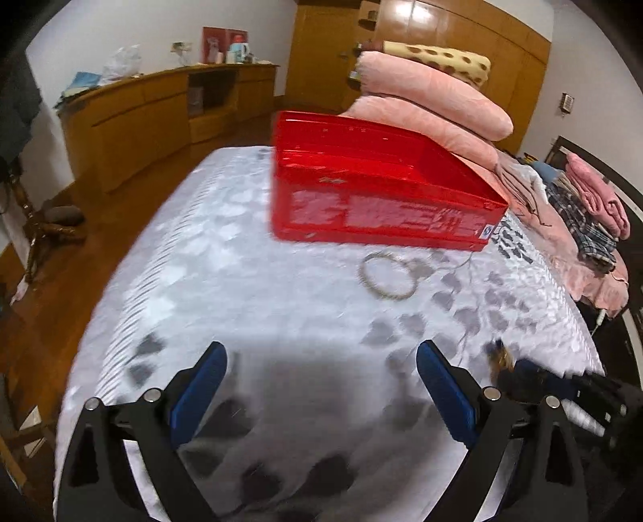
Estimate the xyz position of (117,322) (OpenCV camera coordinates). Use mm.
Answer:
(-140, 33, 124)

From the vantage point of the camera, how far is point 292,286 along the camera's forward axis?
0.569 ft

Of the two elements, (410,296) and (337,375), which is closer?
(337,375)

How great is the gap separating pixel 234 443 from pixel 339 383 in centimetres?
6.8

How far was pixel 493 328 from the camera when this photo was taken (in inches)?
6.83

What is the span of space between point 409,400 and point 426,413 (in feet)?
0.048

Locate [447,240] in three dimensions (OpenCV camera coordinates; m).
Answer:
(0.127, -0.033, 0.225)

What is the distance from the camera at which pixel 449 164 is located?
30.2 cm

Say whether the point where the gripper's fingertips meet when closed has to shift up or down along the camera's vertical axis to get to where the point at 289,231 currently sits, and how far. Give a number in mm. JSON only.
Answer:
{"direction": "up", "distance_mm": 68}

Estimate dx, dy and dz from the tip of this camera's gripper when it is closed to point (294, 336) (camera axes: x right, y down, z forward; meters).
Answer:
(-0.016, 0.004, 0.016)

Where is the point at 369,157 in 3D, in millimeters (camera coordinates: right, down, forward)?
(79, -193, 373)

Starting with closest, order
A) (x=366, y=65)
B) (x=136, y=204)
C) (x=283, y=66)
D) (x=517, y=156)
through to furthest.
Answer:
(x=366, y=65) → (x=136, y=204) → (x=517, y=156) → (x=283, y=66)

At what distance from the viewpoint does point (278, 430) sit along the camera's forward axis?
0.107m

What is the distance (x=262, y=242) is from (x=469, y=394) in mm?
178

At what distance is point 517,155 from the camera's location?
2.293m

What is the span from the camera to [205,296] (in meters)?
0.154

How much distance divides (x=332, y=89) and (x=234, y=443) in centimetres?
393.6

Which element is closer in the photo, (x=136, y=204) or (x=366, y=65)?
(x=366, y=65)

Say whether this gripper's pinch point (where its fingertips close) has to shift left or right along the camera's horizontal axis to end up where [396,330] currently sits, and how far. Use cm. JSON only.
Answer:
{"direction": "right", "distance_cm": 5.2}

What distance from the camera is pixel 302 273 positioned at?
0.183 metres

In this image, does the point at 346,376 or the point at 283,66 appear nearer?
the point at 346,376

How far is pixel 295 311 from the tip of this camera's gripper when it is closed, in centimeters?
3.5

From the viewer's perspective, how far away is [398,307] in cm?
17.6

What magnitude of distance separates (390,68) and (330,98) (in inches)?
118.35

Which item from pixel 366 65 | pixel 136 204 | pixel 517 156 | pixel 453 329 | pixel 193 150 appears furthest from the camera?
pixel 517 156

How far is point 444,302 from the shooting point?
186 millimetres

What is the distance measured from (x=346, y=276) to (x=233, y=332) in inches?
3.67
